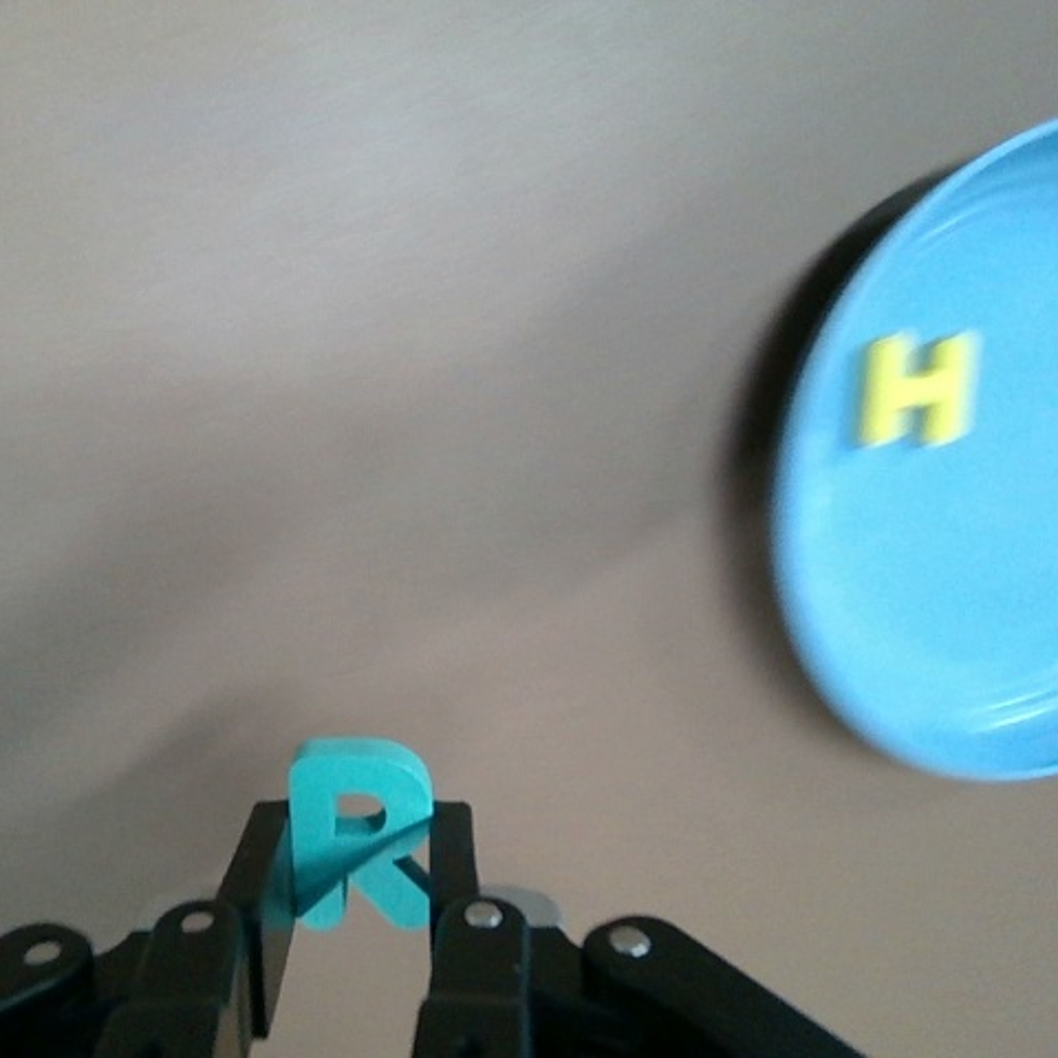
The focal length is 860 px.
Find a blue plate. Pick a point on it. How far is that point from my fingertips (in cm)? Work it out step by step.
Where the fingertips would meet: at (360, 842), depth ~ 16.4 cm
Blue plate: at (948, 463), depth ~ 26.4 cm
Forward = object depth - fingertip depth = 26.4 - 16.4 = 10.0 cm
Right of the fingertips ~ 17.7 cm
Down from the fingertips ~ -8.1 cm
Straight-line distance = sqrt(forward**2 + right**2 + down**2) = sqrt(10.0**2 + 17.7**2 + (-8.1)**2) = 21.9 cm
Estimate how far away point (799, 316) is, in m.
0.25
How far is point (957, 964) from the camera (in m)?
0.32
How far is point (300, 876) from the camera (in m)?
0.16
